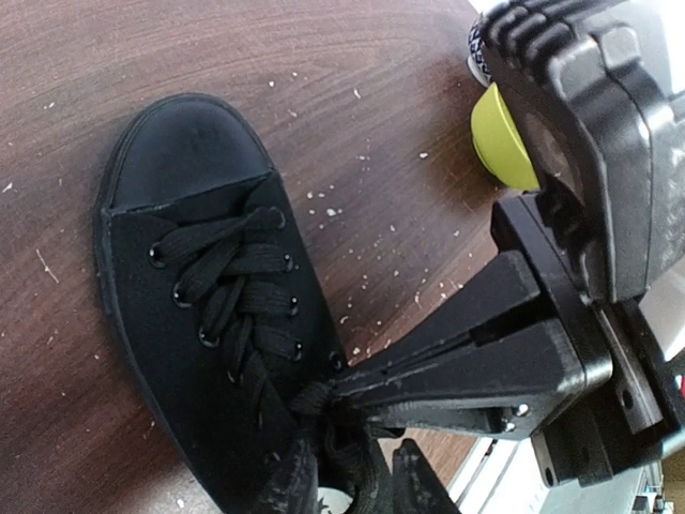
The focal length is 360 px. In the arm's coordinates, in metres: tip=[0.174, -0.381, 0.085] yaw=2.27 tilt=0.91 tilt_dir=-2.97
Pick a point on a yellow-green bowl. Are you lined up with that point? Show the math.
Yellow-green bowl: pixel (498, 144)
Going straight down, the gripper lands at: (343, 451)
Gap right in the picture ~ 0.161 m
Gap up in the picture ~ 0.202 m
Picture right, in the arm's axes = (cos(yaw), sin(yaw)) = (cos(2.27), sin(2.27)) = (-0.644, 0.765)
Picture up, in the arm's axes = (-sin(yaw), cos(yaw)) = (-0.765, -0.644)
Move = gap right * picture right + gap up * picture up = 0.161 * (-0.644, 0.765) + 0.202 * (-0.765, -0.644) = (-0.258, -0.007) m
New position = tip + move = (0.174, -0.381) + (-0.258, -0.007) = (-0.084, -0.388) m
Distance to move = sqrt((-0.258)**2 + (-0.007)**2) = 0.258 m
Lined up (within 0.02 m)? 0.258 >= 0.02, so no
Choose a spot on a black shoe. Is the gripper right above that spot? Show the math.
Black shoe: pixel (215, 304)
Going straight down, the gripper lands at: (343, 451)
Gap right in the picture ~ -0.036 m
Gap up in the picture ~ 0.044 m
Picture right, in the arm's axes = (cos(yaw), sin(yaw)) = (cos(2.27), sin(2.27)) = (-0.644, 0.765)
Picture up, in the arm's axes = (-sin(yaw), cos(yaw)) = (-0.765, -0.644)
Move = gap right * picture right + gap up * picture up = -0.036 * (-0.644, 0.765) + 0.044 * (-0.765, -0.644) = (-0.010, -0.056) m
New position = tip + move = (0.174, -0.381) + (-0.010, -0.056) = (0.164, -0.437) m
Distance to move = sqrt((-0.010)**2 + (-0.056)**2) = 0.057 m
Lined up (within 0.02 m)? 0.057 >= 0.02, so no
